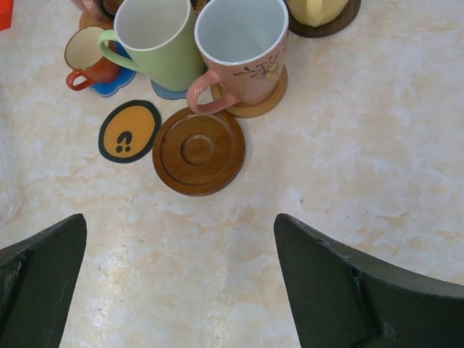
> Which way should a wrist camera swing, right or left, to re-center its view from the pale green cup near (155, 22) to the pink flowered cup near (243, 25)?
right
> From the viewpoint of someone standing in front of the camera but facing away from the lens, on which side, right or left, does the pink flowered cup near (243, 25) sit relative to the pale green cup near (155, 22)?
right
